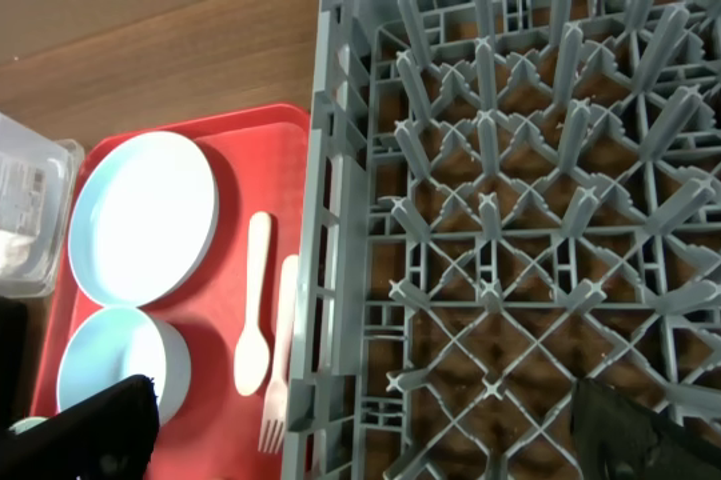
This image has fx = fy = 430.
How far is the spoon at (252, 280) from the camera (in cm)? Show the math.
Physical size ≈ 15.5 cm
Opposite edges: (251, 394), (253, 214)
Size in pixels = √((253 − 251)² + (394 − 214)²) = 180 px
Depth = focal length × physical size / size in pixels = 430 × 15.5 / 180 = 37.0 cm
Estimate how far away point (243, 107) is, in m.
0.45
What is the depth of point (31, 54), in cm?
60.1
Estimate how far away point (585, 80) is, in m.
0.33
